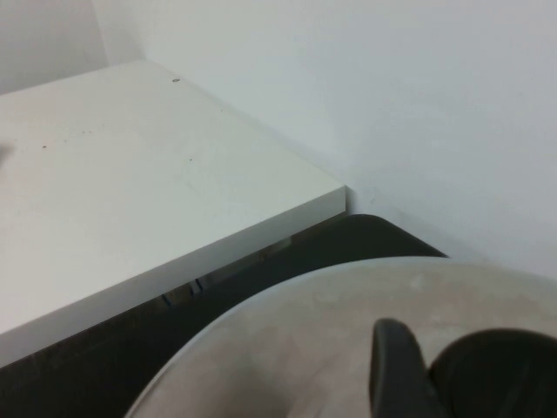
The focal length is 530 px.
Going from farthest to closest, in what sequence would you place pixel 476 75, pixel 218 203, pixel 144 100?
pixel 144 100 → pixel 218 203 → pixel 476 75

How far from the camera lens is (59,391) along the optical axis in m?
0.365

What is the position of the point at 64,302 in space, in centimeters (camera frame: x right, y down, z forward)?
(-17.7, 6.9, 44.4)

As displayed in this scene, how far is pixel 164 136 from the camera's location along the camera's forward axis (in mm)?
693

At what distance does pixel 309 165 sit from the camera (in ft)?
1.987

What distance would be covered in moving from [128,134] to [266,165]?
214 mm

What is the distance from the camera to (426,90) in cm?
41.7

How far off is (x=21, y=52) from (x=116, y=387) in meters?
0.903

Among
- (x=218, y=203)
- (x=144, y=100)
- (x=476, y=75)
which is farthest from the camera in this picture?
(x=144, y=100)

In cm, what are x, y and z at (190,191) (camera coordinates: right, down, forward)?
(-9.5, -3.2, 57.7)

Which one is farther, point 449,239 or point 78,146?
point 78,146

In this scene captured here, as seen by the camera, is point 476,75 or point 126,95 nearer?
point 476,75

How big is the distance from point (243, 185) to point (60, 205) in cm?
19.6

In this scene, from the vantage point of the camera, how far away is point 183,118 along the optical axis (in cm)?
73.5

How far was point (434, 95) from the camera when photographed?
412 millimetres

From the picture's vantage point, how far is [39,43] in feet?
3.463

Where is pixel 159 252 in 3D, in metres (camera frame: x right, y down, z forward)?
(-0.109, 0.030, 0.490)

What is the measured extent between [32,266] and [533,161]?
1.393 feet

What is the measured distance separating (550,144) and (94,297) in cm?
36.7

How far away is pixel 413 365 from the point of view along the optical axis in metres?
0.096

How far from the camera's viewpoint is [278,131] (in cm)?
64.4

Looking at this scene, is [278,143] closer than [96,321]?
No

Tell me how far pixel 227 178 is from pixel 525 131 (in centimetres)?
32.5
